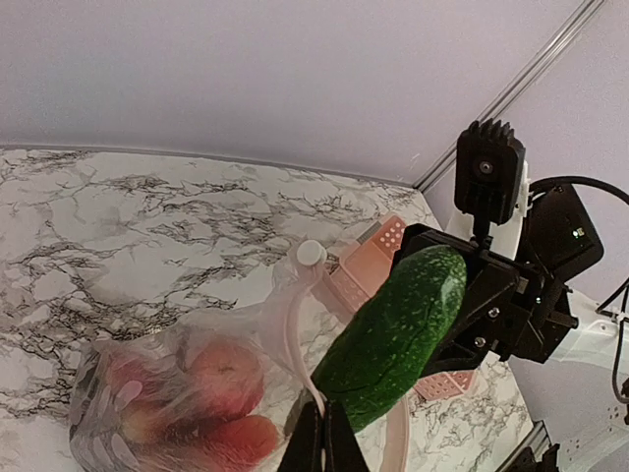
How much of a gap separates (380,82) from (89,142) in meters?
0.542

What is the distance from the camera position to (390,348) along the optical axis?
121 mm

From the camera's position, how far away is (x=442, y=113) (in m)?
0.708

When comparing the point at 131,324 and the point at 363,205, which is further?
the point at 363,205

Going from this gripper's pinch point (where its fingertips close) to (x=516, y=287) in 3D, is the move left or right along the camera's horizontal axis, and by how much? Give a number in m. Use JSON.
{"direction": "right", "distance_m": 0.110}

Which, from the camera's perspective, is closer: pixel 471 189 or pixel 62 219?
pixel 471 189

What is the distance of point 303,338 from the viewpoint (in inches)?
17.87

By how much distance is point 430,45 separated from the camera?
533mm

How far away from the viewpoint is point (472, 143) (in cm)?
15.8

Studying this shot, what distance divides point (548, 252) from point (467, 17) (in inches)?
20.51

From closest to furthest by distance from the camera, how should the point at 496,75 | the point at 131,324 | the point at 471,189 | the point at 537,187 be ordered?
the point at 471,189 < the point at 537,187 < the point at 131,324 < the point at 496,75

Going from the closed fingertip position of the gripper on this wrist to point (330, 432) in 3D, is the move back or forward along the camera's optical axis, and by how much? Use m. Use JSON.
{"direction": "back", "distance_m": 0.019}

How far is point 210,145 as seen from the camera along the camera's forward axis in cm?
57.4

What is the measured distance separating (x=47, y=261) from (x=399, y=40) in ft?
2.123

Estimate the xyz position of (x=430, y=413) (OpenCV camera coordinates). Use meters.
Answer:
(0.184, 0.284, 0.483)

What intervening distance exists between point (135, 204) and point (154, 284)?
13.5cm

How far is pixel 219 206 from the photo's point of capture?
1.698 ft

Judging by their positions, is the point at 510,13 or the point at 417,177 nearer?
the point at 510,13

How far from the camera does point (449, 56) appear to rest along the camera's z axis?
564 mm

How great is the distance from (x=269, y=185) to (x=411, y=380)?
1.723 feet

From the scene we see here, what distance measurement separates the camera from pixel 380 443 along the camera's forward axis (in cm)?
40.5

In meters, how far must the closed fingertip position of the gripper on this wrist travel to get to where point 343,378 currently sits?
0.040

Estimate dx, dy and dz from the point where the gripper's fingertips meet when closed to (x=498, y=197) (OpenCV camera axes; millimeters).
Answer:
(99, -79, 75)

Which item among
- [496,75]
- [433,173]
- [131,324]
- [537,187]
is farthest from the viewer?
[433,173]

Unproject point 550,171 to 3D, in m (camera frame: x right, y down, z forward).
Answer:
(0.535, -0.165, 0.633)

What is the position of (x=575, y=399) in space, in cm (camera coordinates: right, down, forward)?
(59.2, 36.5, 55.5)

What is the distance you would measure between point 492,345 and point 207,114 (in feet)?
1.745
